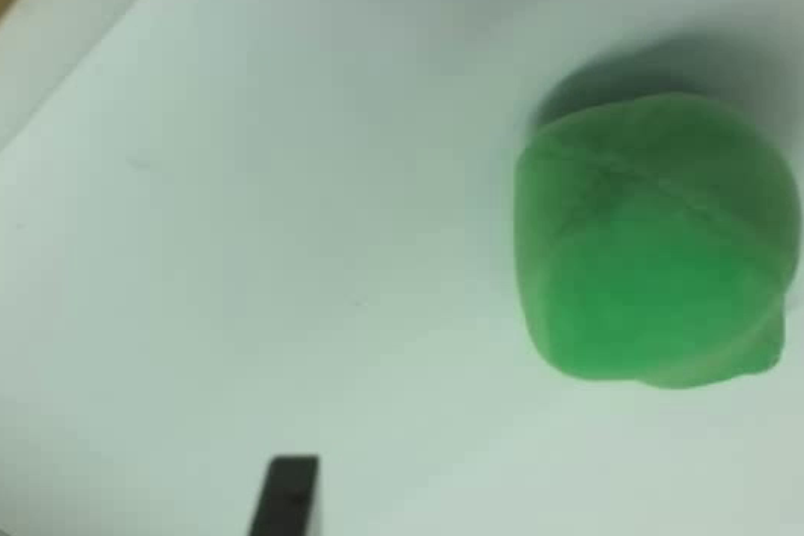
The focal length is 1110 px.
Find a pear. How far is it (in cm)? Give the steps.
Location: (657, 243)
Opposite edges: (657, 91), (657, 386)
Span in the image = 386 - 91 = 295 px
Actual span ≈ 6.5 cm
Depth = focal length · actual span / span in the image = 1110 · 6.5 / 295 = 24.5 cm
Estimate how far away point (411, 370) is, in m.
0.318
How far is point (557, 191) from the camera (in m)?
0.238
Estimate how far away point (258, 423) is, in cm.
33.1
